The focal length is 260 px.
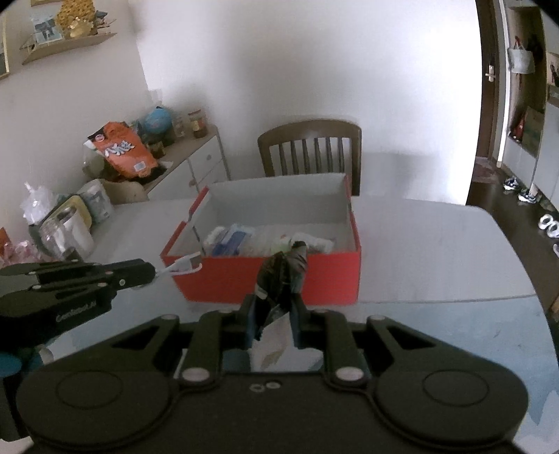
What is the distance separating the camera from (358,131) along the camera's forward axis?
3.395 ft

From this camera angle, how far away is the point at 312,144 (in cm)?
116.3

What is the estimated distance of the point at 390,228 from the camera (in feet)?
1.611

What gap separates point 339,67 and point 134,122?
993 millimetres

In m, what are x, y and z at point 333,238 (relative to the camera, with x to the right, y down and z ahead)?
(0.103, 0.021, 0.489)

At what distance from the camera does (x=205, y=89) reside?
3.671 ft

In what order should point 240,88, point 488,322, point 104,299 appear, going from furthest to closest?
point 240,88, point 488,322, point 104,299

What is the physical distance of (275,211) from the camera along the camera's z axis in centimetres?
53.4

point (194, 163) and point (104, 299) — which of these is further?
point (194, 163)

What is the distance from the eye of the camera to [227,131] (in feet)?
4.087

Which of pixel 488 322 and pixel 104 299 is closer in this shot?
pixel 104 299

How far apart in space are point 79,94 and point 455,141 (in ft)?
5.508

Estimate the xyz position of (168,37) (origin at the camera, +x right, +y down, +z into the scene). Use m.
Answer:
(-0.543, -0.954, 0.952)

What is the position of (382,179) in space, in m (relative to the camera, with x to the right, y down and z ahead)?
(0.512, -0.243, 1.218)

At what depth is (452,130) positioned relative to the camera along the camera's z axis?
96.2 cm

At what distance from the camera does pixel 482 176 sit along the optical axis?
1986mm

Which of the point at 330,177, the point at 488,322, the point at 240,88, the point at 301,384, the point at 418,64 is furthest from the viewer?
the point at 240,88

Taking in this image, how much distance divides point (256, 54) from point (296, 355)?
1.154 m

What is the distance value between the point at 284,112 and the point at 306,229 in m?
0.806

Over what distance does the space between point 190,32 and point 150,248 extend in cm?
105.9

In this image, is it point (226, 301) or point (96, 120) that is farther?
point (96, 120)

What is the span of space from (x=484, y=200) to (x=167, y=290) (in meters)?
2.444

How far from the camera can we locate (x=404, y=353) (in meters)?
0.061
